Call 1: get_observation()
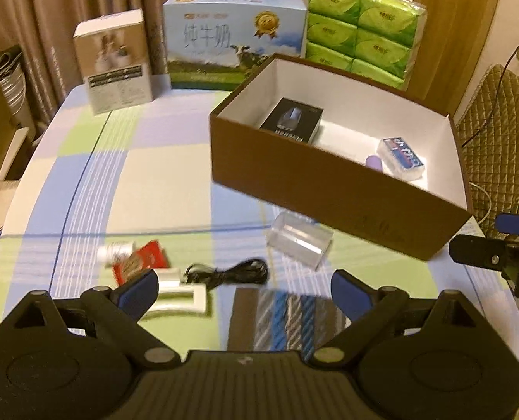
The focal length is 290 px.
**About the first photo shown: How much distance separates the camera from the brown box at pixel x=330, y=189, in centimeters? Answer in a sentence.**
Looking through the camera, the brown box at pixel x=330, y=189 is about 34.0cm away.

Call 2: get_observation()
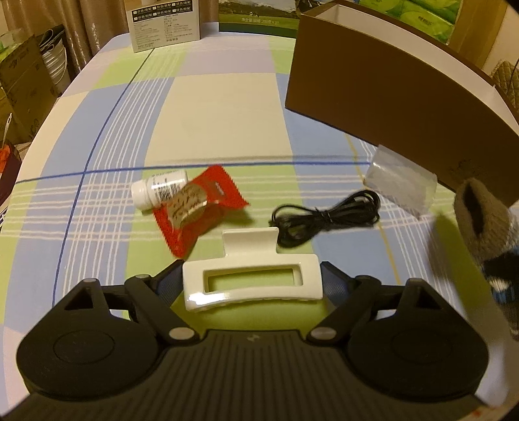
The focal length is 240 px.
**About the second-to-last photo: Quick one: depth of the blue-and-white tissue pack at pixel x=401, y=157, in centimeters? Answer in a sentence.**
The z-distance from the camera to the blue-and-white tissue pack at pixel x=401, y=157 is 44.7cm.

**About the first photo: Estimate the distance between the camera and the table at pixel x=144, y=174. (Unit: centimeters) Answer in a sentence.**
Judging by eye, the table at pixel x=144, y=174 is 42.1cm from the camera.

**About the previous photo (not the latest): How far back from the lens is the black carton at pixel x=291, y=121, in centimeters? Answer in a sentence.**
The camera depth at the black carton at pixel x=291, y=121 is 45.2cm.

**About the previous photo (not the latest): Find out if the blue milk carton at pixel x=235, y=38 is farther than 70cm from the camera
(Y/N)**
N

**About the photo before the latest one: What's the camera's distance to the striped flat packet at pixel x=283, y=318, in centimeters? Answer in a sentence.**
Relative to the camera, the striped flat packet at pixel x=283, y=318 sits at a depth of 28.2cm.

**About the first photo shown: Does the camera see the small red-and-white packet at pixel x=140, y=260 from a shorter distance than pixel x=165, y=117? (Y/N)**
Y

